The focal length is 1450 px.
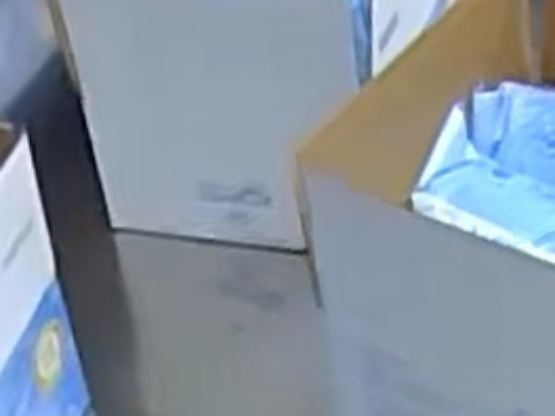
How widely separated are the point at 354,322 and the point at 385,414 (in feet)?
0.227

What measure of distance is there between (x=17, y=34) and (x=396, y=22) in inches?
19.37

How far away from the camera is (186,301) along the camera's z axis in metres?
1.025

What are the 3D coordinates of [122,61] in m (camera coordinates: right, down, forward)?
(-0.095, -0.090, 0.907)

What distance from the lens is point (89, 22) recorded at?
0.890 m

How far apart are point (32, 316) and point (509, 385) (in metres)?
0.261

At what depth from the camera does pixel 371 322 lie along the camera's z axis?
2.419 feet

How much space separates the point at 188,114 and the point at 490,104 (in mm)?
193

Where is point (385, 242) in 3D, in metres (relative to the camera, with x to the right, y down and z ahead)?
(0.053, 0.017, 0.703)

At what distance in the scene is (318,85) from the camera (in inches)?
34.75

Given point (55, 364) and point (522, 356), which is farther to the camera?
point (55, 364)

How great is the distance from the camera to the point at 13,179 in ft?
2.456

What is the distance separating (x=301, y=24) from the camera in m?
0.850

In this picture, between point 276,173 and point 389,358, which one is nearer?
point 389,358

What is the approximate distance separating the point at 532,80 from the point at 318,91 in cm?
13.2

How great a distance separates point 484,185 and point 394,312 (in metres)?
0.141

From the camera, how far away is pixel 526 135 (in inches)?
33.84

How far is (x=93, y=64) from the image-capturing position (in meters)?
0.912

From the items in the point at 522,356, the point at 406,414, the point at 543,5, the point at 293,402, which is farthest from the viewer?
the point at 293,402

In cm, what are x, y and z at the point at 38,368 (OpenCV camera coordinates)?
(-13.2, 8.9, 81.3)

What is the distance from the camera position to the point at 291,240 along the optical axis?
97.9 centimetres

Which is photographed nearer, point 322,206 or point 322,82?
point 322,206

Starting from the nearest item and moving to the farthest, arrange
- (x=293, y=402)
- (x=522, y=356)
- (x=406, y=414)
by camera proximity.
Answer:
(x=522, y=356)
(x=406, y=414)
(x=293, y=402)
